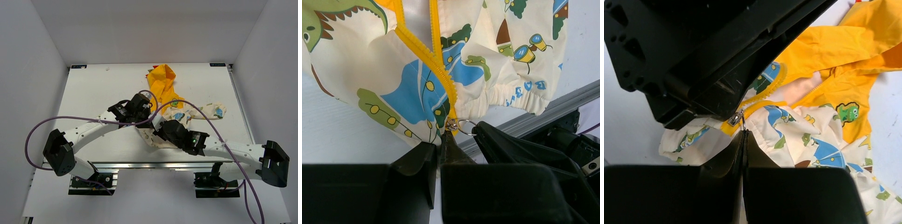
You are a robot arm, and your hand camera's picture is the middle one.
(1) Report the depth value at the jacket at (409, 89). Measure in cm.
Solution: Approximately 11.3 cm.
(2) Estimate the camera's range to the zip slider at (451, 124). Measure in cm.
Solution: I'd estimate 15.3 cm.
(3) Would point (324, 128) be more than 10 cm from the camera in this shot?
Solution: yep
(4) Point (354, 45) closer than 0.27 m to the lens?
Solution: yep
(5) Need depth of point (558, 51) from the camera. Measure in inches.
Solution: Depth: 8.8 in.
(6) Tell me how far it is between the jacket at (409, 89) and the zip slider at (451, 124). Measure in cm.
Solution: Close to 5.4 cm.
